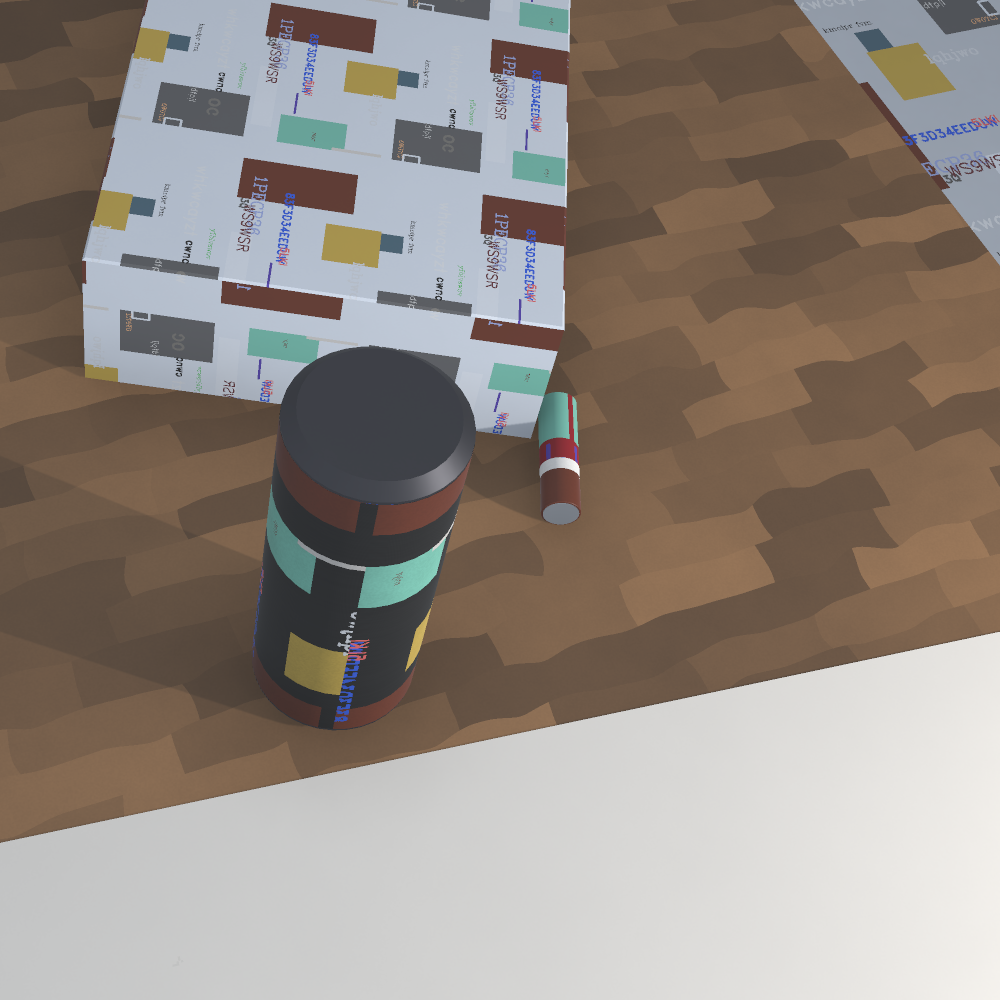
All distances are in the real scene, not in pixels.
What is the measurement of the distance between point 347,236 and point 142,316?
0.246ft

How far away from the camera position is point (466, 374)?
24.15 inches

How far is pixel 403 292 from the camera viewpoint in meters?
0.589

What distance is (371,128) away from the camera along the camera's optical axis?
63.2 centimetres

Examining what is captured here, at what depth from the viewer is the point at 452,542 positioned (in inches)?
24.00

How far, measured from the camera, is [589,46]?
0.778m

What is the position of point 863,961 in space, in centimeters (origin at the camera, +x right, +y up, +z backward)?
(11.3, -14.4, -54.4)

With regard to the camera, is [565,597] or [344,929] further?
[565,597]

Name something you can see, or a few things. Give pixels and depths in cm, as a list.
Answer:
- battery [559, 459]: 62.1 cm

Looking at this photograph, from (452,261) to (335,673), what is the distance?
0.158 meters

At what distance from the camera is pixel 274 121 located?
0.626 m

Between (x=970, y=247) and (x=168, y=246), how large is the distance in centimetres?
35.2

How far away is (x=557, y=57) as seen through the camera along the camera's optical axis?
67.3cm

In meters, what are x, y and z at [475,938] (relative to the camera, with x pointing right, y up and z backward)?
(-0.007, -0.132, -0.526)

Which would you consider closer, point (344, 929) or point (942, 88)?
point (344, 929)

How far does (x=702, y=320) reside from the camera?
693mm

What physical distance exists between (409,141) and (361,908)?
27.4cm

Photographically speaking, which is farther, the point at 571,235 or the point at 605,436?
the point at 571,235
